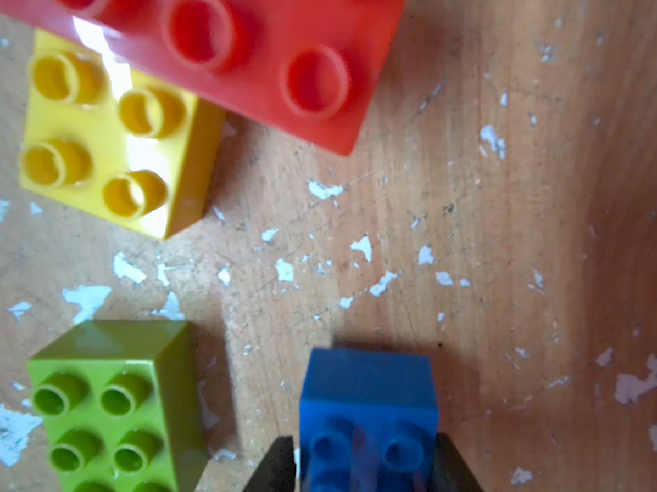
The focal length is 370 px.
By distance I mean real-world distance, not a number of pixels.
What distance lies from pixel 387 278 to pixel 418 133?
37 millimetres

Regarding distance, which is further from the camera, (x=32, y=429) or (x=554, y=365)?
(x=32, y=429)

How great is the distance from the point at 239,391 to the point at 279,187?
0.201ft

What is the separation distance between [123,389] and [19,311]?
0.163 feet

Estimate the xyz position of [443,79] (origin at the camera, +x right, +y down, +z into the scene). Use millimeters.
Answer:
(28, -38, 87)

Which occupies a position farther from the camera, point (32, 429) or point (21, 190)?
point (32, 429)

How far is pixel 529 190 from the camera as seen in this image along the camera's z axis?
92 millimetres

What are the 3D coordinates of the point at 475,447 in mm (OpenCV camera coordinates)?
(48, 61, 115)

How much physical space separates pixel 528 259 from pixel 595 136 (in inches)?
1.30

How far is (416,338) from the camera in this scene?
0.107 meters

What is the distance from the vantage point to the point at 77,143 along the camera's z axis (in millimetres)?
81

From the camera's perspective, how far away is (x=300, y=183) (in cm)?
9.8

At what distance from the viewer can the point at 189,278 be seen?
10.8cm

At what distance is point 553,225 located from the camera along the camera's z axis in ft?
0.307

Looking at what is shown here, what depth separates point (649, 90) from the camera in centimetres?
8.3

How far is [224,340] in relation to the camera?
0.113m

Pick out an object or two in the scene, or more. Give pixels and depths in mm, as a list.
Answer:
- blue lego brick (367,439): 85 mm
